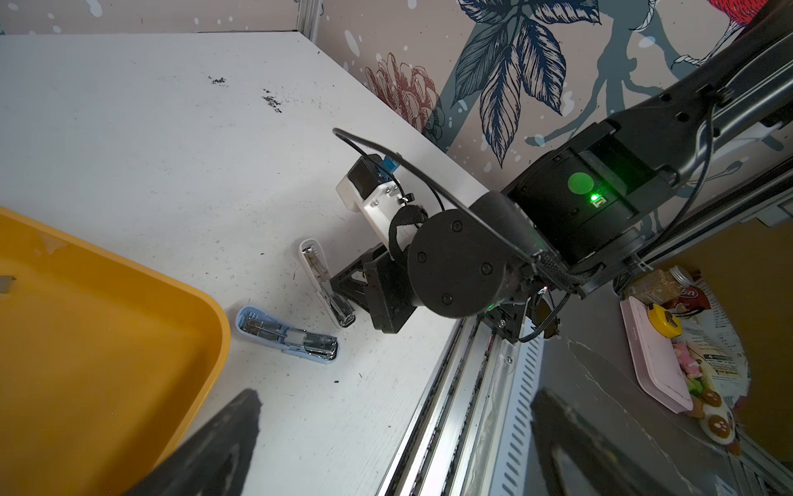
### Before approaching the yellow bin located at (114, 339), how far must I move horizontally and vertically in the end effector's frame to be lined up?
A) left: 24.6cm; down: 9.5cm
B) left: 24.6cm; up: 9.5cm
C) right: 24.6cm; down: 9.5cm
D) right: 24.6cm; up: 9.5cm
A)

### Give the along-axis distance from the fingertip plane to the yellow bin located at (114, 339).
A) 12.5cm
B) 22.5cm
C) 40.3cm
A)

